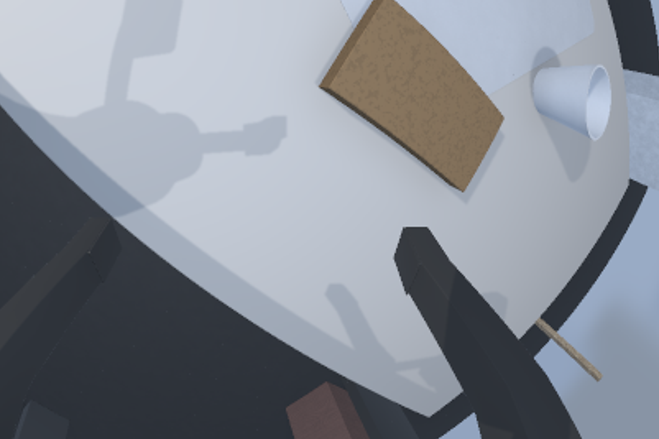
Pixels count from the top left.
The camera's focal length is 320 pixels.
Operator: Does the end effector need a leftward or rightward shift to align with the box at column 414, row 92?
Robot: It's right for the box at column 414, row 92.
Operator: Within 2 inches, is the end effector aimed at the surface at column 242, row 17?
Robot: no
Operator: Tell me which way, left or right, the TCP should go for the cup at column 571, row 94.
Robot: That's right.
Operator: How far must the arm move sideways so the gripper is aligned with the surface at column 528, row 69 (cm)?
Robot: Close to 28.3 centimetres to the right.
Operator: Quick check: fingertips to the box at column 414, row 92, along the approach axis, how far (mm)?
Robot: 147 millimetres along the approach axis.
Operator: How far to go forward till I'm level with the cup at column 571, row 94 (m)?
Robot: 0.161 metres ahead.
